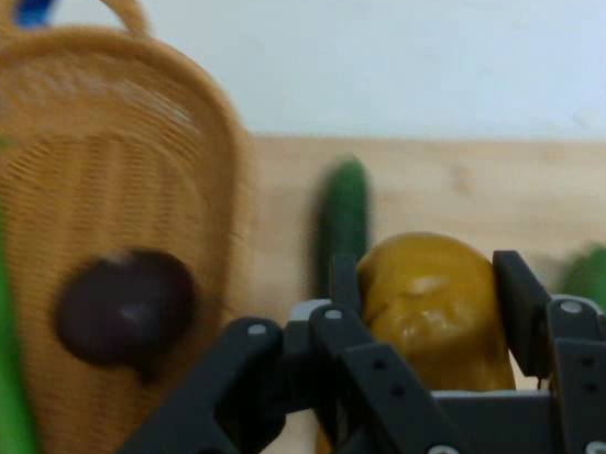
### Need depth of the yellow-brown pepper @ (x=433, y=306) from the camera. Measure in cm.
17.0

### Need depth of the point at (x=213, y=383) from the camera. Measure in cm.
12.5

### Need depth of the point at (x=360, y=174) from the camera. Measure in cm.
46.0

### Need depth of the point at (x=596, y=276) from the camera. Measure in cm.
38.0

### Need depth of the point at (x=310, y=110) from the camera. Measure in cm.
51.9

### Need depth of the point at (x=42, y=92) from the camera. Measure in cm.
46.6

